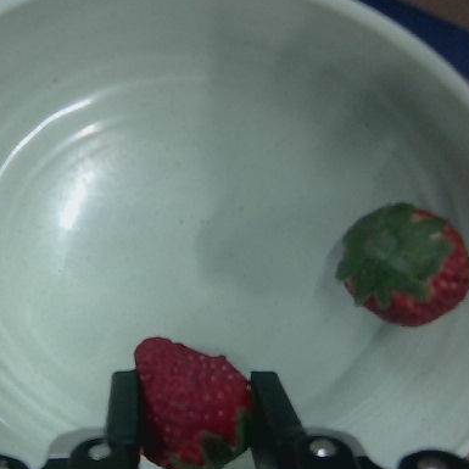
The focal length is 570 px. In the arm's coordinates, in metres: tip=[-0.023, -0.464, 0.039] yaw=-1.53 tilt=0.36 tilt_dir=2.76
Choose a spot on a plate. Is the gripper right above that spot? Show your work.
Plate: pixel (119, 160)
Spot straight below the gripper: (196, 403)
Gap right in the image ≈ -0.027 m
Gap up in the image ≈ 0.057 m
Image right, in the arm's axes = (cos(yaw), sin(yaw)) = (cos(-1.53), sin(-1.53)) = (0.041, -0.999)
Image up, in the arm's axes = (-sin(yaw), cos(yaw)) = (0.999, 0.041)
Move = gap right × image right + gap up × image up = -0.027 × (0.041, -0.999) + 0.057 × (0.999, 0.041) = (0.056, 0.029) m
Target = tip + move = (-0.023, -0.464) + (0.056, 0.029) = (0.033, -0.435) m
Distance to move = √(0.056² + 0.029²) = 0.063 m
Lined up (within 0.02 m)? 0.063 ≥ 0.02, so no
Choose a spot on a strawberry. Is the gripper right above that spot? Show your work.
Strawberry: pixel (196, 395)
Spot straight below the gripper: (196, 403)
Gap right in the image ≈ 0.001 m
Gap up in the image ≈ 0.016 m
Image right, in the arm's axes = (cos(yaw), sin(yaw)) = (cos(-1.53), sin(-1.53)) = (0.041, -0.999)
Image up, in the arm's axes = (-sin(yaw), cos(yaw)) = (0.999, 0.041)
Move = gap right × image right + gap up × image up = 0.001 × (0.041, -0.999) + 0.016 × (0.999, 0.041) = (0.016, 0.000) m
Target = tip + move = (-0.023, -0.464) + (0.016, 0.000) = (-0.007, -0.464) m
Distance to move = √(0.016² + 0.000²) = 0.016 m
Lined up (within 0.02 m)? 0.016 < 0.02, so yes
